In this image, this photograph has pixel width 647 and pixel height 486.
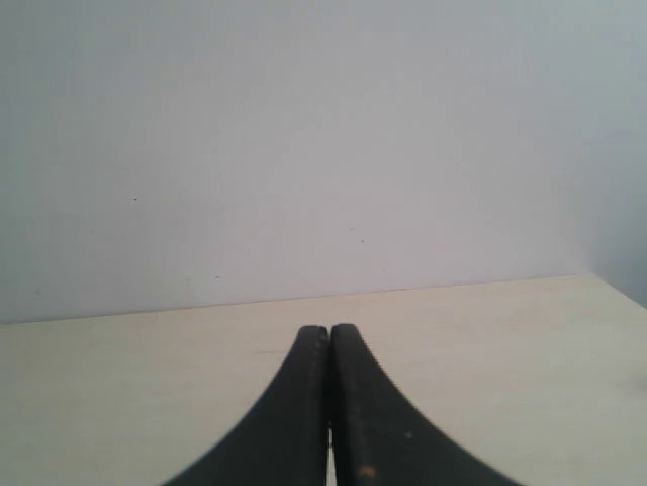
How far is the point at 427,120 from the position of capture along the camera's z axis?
2.189 feet

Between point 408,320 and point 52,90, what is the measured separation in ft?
1.678

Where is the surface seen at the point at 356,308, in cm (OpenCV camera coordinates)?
(4.5, 11.4, 66.1)

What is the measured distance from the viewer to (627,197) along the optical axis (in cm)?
73.7

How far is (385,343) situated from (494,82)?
1.236ft

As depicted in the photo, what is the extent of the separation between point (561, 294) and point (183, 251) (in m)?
0.510

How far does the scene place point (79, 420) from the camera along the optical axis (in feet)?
1.460

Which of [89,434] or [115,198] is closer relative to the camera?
[89,434]

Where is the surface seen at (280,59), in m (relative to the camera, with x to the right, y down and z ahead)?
(-0.052, -0.203, 0.623)

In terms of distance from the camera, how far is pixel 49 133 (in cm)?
60.9

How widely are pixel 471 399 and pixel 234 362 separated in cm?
24.4

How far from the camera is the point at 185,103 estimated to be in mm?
622

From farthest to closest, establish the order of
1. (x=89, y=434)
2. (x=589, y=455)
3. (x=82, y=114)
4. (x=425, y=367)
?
1. (x=82, y=114)
2. (x=425, y=367)
3. (x=89, y=434)
4. (x=589, y=455)

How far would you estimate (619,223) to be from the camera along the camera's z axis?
746mm

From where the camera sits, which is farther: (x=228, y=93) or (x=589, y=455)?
(x=228, y=93)

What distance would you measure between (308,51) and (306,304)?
330mm

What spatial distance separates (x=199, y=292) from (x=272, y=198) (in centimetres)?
16.2

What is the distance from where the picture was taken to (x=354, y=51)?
63.3 cm

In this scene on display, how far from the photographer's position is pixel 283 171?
0.655m

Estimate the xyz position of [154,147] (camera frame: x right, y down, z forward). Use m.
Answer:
(-0.211, -0.094, 0.628)

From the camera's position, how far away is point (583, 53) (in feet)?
2.221

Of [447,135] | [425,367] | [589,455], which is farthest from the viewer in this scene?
[447,135]

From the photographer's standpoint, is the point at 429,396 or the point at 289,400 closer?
the point at 289,400
